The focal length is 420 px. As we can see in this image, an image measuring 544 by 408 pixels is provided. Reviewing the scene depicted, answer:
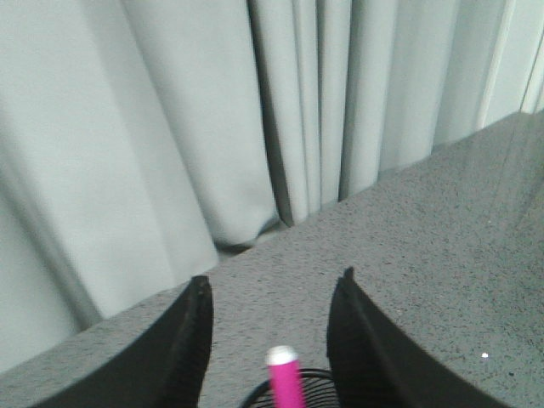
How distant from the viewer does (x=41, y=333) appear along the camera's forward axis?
14.17 inches

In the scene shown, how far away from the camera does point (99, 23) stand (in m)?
0.27

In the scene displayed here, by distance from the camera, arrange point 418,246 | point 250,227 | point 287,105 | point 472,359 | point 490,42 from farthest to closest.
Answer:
point 490,42
point 250,227
point 418,246
point 287,105
point 472,359

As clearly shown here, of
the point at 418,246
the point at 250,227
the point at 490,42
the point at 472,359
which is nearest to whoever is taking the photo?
the point at 472,359

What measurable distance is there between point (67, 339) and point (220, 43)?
0.958ft

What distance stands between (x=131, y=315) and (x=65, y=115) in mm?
197

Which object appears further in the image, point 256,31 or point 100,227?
point 256,31

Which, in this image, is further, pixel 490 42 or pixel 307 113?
pixel 490 42

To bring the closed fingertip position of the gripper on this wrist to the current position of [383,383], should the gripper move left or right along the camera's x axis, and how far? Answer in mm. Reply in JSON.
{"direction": "right", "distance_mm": 19}

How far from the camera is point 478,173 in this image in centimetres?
56.0

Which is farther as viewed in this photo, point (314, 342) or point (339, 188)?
point (339, 188)

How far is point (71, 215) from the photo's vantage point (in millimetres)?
332

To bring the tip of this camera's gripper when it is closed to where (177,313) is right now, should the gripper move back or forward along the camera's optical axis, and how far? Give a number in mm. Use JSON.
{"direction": "back", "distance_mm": 28}

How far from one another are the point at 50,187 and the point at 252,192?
8.51 inches

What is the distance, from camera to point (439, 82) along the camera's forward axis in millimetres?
560

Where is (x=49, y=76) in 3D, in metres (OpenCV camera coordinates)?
(-0.143, -0.071, 0.271)

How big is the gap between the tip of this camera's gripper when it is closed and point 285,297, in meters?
0.29

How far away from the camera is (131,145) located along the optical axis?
31.5 centimetres

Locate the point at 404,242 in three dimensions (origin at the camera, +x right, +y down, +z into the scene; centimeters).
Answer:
(14.3, 6.0, 45.7)

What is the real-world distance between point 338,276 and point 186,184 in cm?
17.6

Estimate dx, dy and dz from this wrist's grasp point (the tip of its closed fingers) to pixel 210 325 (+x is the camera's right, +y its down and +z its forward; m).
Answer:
(-0.015, 0.002, -0.010)

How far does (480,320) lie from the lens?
370 mm

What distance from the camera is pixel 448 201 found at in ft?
1.69

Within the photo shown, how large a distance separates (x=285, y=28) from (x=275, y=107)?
0.273 feet

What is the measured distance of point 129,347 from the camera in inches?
3.01

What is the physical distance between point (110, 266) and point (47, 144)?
0.12 m

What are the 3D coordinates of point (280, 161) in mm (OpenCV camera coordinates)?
(10, -30, 479)
